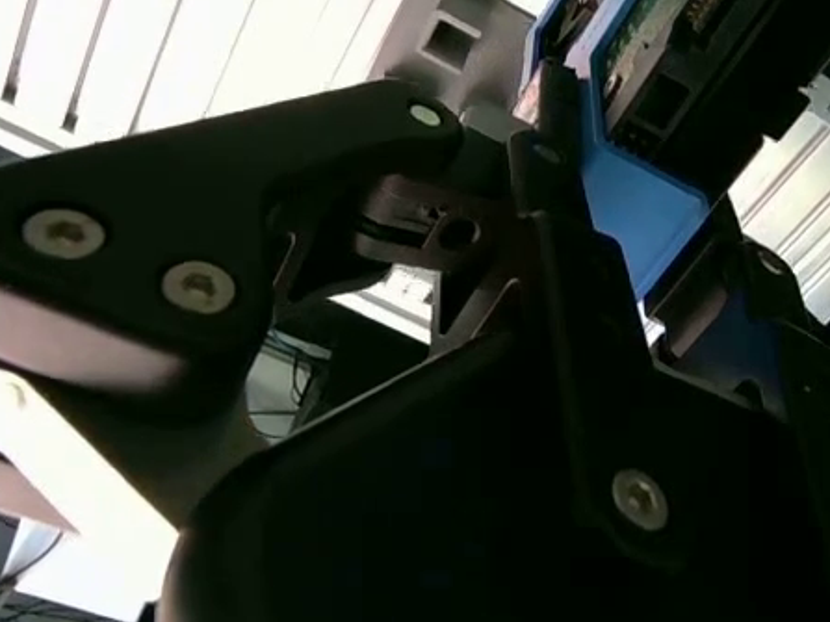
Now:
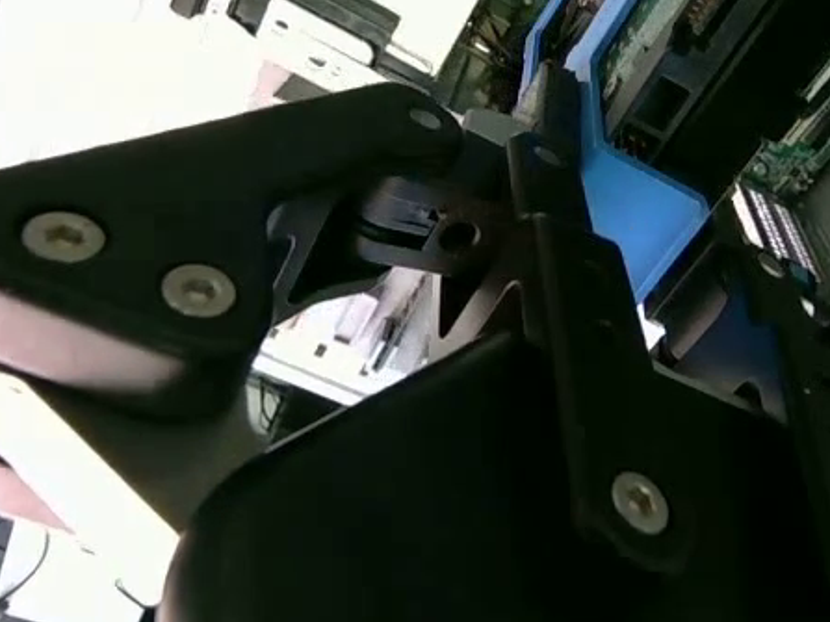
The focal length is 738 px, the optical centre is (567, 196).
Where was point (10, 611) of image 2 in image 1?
[18, 588]
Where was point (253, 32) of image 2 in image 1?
out of view
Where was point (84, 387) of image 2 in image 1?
on the gripper
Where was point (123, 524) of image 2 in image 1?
on the gripper
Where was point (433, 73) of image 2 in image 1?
out of view
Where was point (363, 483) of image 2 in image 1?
on the gripper
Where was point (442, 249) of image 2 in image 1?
on the gripper
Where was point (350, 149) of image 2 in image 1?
on the gripper
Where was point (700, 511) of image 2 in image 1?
on the gripper
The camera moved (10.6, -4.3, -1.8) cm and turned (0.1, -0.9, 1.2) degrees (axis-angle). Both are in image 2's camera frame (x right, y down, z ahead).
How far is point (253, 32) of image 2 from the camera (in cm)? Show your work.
Same point in image 1: out of view, so can't triangulate
Depth by eye ≈ 28.6 cm
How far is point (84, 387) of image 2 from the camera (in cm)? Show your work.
Same point in image 1: it moves with the camera, so can't triangulate
Depth by eye ≈ 6.4 cm
